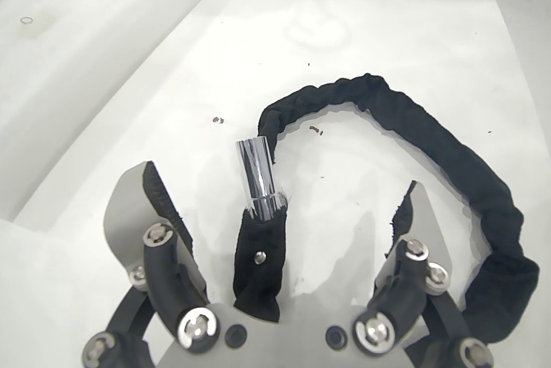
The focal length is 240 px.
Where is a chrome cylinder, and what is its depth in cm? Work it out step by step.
Pixel: (263, 198)
Endpoints: (248, 139), (268, 220)
Span in the image = sqrt((268 - 248)**2 + (220 - 139)**2) = 83 px
True span ~ 4.8 cm
Depth = focal length * true span / span in the image = 240 * 4.8 / 83 = 13.9 cm
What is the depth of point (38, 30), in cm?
20.2
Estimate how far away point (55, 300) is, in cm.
13.3
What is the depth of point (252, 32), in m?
0.247
